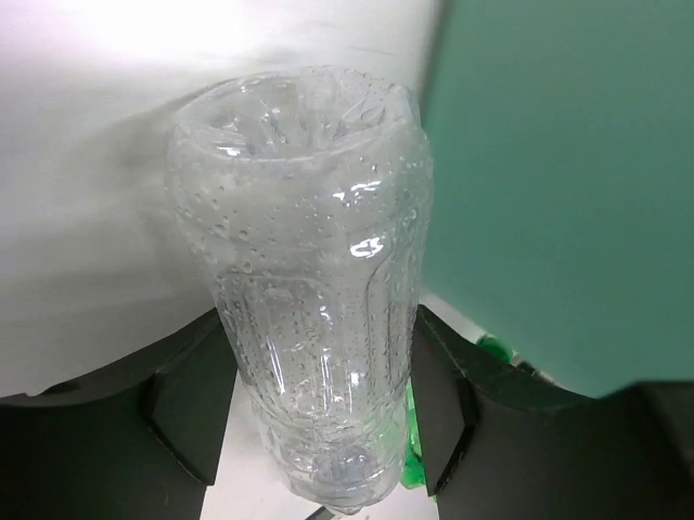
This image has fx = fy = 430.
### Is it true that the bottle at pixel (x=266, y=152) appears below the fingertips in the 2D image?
No.

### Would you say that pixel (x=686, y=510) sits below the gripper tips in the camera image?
Yes.

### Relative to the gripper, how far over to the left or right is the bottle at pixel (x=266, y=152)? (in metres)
0.015 metres left.

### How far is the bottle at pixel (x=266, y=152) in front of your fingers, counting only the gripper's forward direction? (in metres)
0.018 metres.

